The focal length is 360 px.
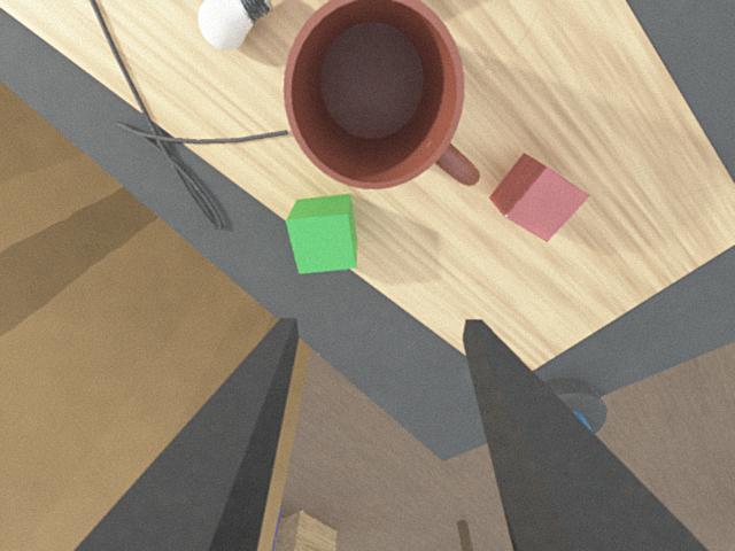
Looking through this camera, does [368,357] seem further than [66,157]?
No

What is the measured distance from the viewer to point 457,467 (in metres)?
1.989

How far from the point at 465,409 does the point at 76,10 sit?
0.455 metres

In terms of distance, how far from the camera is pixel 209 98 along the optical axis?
0.232 m

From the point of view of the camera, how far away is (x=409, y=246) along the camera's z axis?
288 millimetres

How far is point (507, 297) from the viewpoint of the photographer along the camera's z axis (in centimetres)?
31.4

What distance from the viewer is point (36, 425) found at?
40.1 cm

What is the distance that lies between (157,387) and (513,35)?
1.987 feet

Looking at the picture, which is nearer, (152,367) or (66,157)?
(152,367)

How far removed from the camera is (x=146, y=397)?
20.28 inches

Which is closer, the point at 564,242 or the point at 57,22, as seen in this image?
the point at 57,22

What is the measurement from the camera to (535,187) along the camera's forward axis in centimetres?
22.3

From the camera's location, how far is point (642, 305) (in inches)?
12.66

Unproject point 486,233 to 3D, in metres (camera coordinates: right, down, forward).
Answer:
(0.094, -0.033, 0.282)

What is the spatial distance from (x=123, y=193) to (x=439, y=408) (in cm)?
69.7

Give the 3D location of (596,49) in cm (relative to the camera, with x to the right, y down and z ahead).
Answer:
(14.0, -13.8, 21.7)

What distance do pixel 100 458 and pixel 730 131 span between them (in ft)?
2.245
